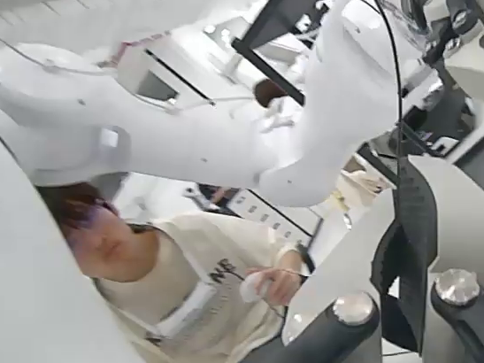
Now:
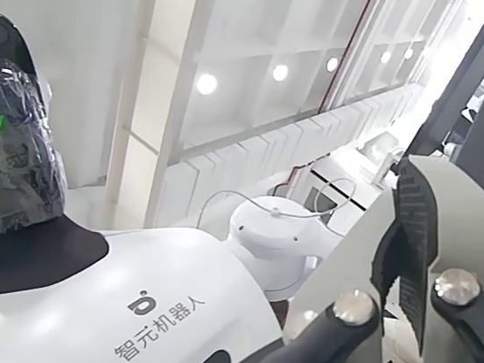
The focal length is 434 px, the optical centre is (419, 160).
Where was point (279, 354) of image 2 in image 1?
on the gripper
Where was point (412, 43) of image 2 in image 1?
out of view
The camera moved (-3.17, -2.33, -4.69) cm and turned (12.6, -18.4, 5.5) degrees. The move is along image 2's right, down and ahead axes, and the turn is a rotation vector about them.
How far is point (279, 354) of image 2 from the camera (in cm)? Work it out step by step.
In image 1: it moves with the camera, so can't triangulate
Depth by eye ≈ 7.4 cm
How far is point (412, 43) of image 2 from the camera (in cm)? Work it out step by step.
In image 1: out of view, so can't triangulate
Depth by eye ≈ 585.6 cm
